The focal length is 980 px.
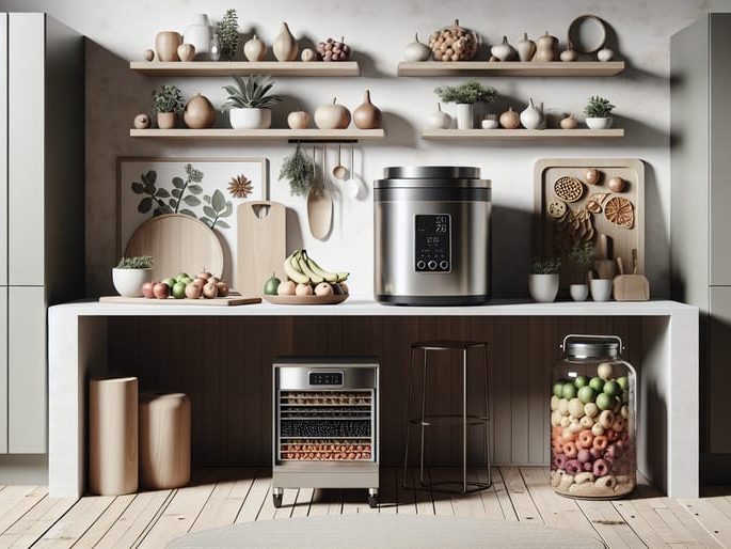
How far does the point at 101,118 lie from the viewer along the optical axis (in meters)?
4.45

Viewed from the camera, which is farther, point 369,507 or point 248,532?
point 369,507

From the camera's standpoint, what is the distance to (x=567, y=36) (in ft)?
14.4

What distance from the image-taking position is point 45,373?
398cm

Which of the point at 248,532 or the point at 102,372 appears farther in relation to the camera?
the point at 102,372

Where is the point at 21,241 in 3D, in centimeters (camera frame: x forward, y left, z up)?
(396, 138, 13)

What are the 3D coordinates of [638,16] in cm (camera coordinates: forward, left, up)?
(439, -123, 116)

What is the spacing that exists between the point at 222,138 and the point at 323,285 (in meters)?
0.89

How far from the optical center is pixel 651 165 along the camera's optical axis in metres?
4.41

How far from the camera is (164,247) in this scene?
14.5ft

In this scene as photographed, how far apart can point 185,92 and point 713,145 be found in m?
2.29

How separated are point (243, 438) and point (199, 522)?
3.02ft

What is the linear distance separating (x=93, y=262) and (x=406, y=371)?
1.50 metres

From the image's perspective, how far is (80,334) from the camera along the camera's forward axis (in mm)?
3910

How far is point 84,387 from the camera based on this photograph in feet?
13.0

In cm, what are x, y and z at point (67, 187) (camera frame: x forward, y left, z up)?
(422, 127, 37)

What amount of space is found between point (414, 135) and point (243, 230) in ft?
2.88

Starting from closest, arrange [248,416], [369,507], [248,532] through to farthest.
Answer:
[248,532]
[369,507]
[248,416]

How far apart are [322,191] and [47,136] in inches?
46.9

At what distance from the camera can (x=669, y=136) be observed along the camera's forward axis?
14.5 feet

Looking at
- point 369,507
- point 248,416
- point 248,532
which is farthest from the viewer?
point 248,416

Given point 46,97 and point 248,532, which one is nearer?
point 248,532

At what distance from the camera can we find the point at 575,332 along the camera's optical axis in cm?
442
